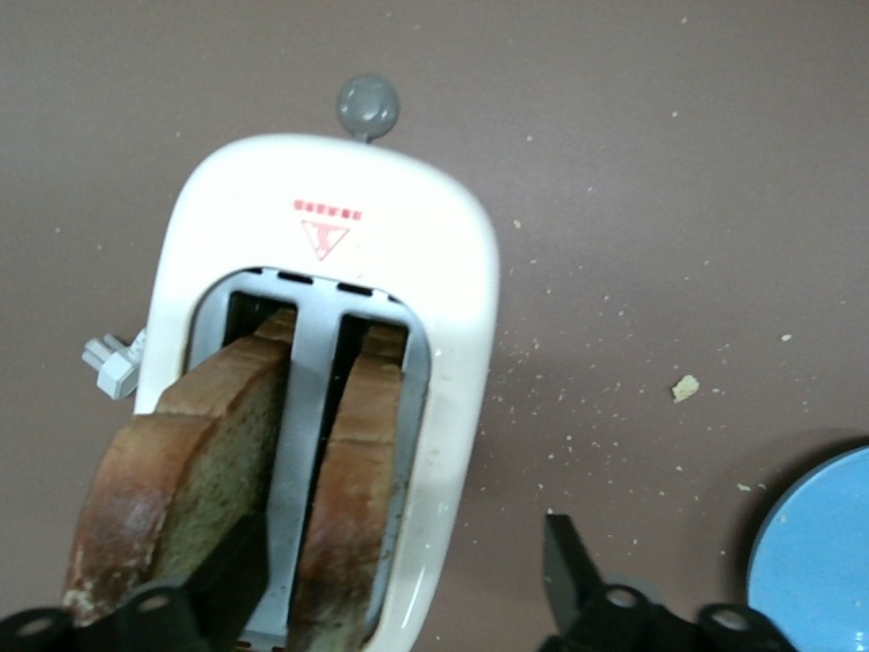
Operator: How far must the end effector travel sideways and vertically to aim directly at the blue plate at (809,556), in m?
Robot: right: 0.266 and down: 0.109
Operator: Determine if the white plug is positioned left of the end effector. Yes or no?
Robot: yes
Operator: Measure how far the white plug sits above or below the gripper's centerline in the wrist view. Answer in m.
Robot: up: 0.030
